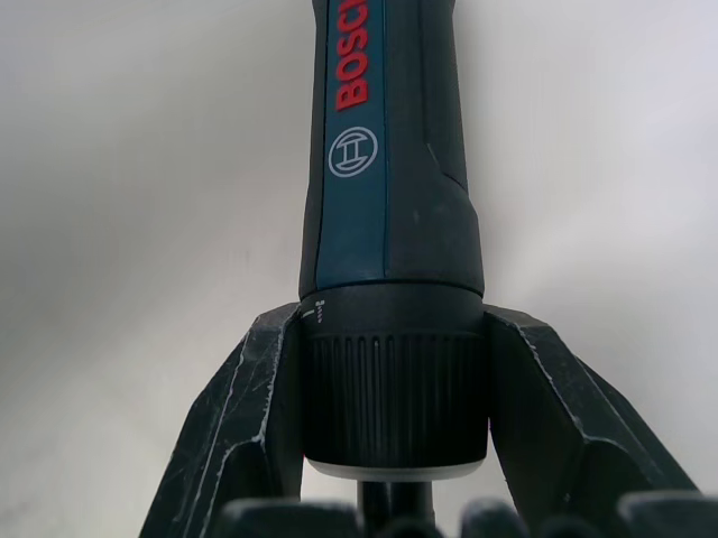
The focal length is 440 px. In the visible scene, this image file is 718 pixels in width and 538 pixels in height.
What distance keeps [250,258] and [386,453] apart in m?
0.08

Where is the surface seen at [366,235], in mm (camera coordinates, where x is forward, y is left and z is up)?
(84, -1, 6)

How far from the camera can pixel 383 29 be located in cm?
10.1

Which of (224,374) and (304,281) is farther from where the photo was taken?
(304,281)

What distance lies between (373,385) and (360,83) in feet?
0.21

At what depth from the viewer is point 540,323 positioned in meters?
0.08

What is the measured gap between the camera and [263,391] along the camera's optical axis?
64 mm

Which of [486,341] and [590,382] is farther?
[486,341]

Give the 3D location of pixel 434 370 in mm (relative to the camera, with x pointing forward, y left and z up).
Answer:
(76, -12, -17)

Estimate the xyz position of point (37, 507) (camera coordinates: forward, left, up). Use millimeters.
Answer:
(118, 88, -64)

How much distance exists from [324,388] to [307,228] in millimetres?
34

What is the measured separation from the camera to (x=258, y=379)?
0.07 m

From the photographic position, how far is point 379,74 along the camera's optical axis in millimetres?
98

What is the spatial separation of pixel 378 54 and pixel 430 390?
7.4cm

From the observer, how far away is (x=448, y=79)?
0.336ft

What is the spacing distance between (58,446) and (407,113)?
12.8 cm

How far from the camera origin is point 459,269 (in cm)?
8.3

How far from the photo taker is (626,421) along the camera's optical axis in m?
0.06

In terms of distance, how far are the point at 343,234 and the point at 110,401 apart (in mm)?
91

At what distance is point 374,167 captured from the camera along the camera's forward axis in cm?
9.0
